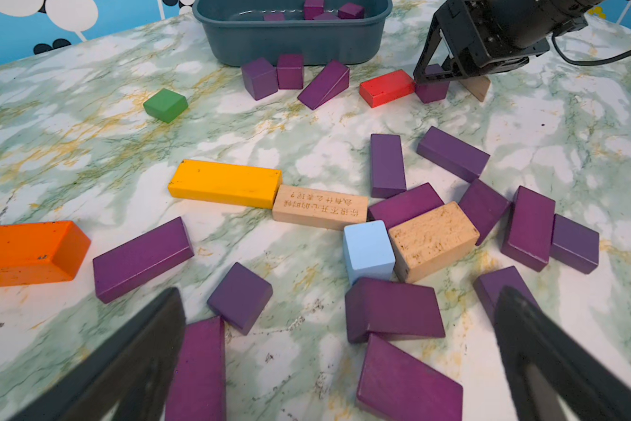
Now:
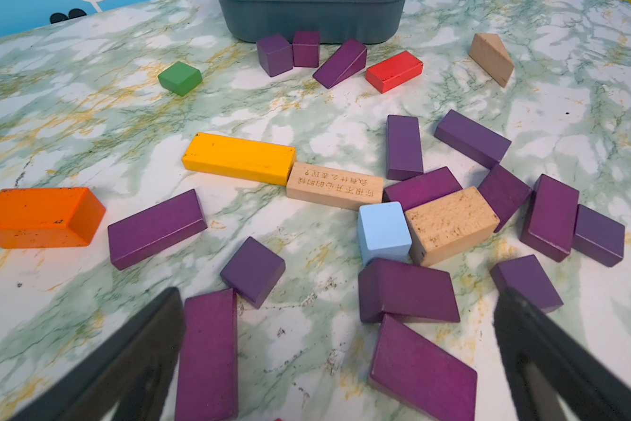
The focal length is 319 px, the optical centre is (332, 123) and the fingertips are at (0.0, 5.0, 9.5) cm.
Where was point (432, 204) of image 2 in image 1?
[415, 221]
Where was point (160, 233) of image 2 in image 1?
[146, 263]
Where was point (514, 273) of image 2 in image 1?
[495, 286]
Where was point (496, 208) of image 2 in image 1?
[476, 222]
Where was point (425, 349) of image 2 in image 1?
[411, 366]
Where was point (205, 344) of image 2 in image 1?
[193, 374]
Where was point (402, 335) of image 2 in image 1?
[388, 354]
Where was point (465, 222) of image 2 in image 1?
[446, 237]
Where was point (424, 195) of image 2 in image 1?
[407, 212]
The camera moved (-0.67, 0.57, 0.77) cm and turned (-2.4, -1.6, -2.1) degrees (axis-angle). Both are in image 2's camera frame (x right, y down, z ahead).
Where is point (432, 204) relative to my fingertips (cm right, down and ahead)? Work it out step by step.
In image 1: (415, 221)
Lens distortion: small
Without the rotation = (415, 221) rotated by (2.4, 1.6, 2.1) degrees = (420, 210)
Disparity in x = 420 - 432 = -12 px
Pixels from centre = 420 - 332 = 88 px
Depth = (focal length * move right - pixels from centre * move ahead) / disparity = (319 * (-0.67) - 88 * 0.77) / (-12) = (-213.73 - 67.76) / (-12) = -281.49 / (-12) = 23.5 cm
Right of the camera ~ 7.4 cm
Down from the camera ~ 5.6 cm
Offset = (right, down, depth) - fingertips = (7.4, 5.6, 23.5) - (0.0, 5.0, 9.5) = (7.4, 0.6, 14.0) cm
Is that point where the fingertips would close? no
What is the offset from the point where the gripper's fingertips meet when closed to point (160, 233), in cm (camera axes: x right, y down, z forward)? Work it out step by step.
In image 1: (146, 263)
Lens distortion: small
Without the rotation = (146, 263) rotated by (2.4, 1.6, 2.1) degrees = (156, 239)
Disparity in y = 239 - 233 = 6 px, too small to triangulate
Estimated depth ~ 22.1 cm
Right of the camera ~ -12.0 cm
Down from the camera ~ 7.2 cm
Offset = (right, down, depth) - fingertips = (-12.0, 7.2, 22.1) - (0.0, 5.0, 9.5) = (-12.0, 2.2, 12.6) cm
Is that point where the fingertips would close? no
